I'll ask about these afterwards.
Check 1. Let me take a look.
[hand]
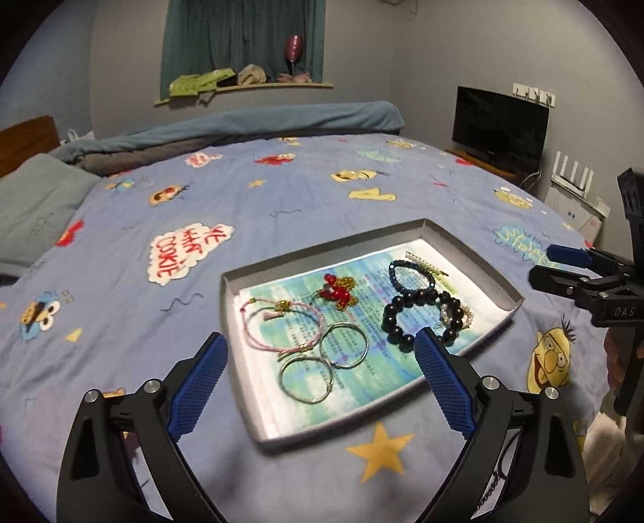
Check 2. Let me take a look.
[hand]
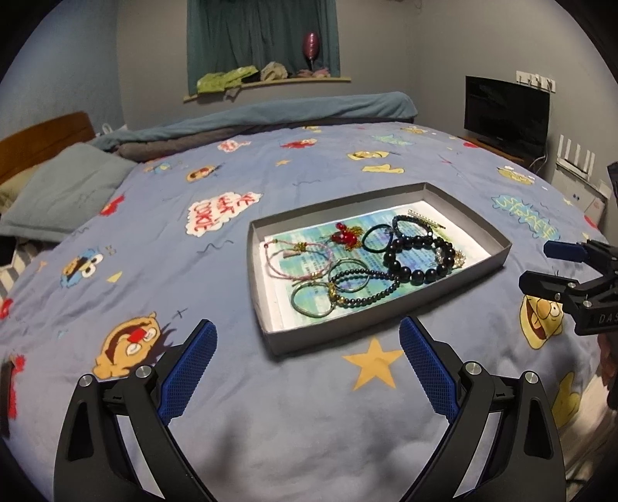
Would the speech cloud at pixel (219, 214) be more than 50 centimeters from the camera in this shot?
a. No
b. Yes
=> a
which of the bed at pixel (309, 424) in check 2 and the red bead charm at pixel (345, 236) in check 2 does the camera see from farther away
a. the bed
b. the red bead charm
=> b
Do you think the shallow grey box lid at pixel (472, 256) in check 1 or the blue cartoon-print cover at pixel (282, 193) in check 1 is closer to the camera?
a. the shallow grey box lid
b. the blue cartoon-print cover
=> a
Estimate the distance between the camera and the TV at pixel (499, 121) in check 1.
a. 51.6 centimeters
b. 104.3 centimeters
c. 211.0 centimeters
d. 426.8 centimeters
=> b
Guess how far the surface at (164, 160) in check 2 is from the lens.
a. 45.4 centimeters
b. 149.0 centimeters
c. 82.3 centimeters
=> c
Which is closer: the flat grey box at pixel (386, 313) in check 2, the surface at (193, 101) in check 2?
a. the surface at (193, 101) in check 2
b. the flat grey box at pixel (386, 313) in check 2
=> b
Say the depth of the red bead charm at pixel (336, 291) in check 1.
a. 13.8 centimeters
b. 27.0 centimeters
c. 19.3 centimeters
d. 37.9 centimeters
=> b
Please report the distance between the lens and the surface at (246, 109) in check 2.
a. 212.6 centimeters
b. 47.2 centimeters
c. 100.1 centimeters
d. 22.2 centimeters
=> c
